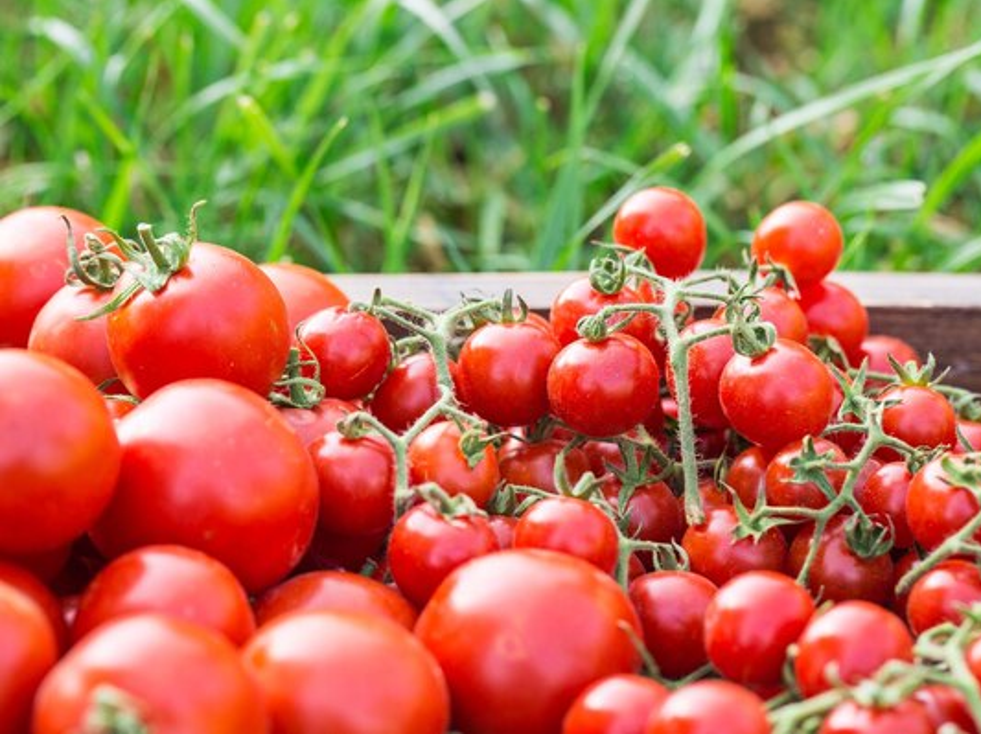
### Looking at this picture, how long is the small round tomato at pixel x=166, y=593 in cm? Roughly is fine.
4cm

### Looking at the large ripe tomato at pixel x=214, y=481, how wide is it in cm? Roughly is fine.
6cm

